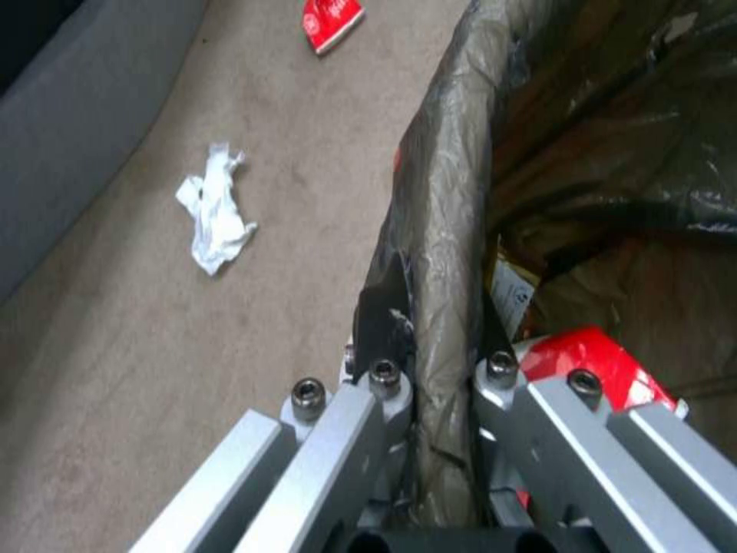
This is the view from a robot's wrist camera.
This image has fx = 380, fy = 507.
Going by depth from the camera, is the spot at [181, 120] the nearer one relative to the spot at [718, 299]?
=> No.
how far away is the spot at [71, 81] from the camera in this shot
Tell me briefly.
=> 57.9 cm, roughly.
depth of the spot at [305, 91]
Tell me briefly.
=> 77.2 cm.
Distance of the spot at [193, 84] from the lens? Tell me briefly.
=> 80.5 cm.
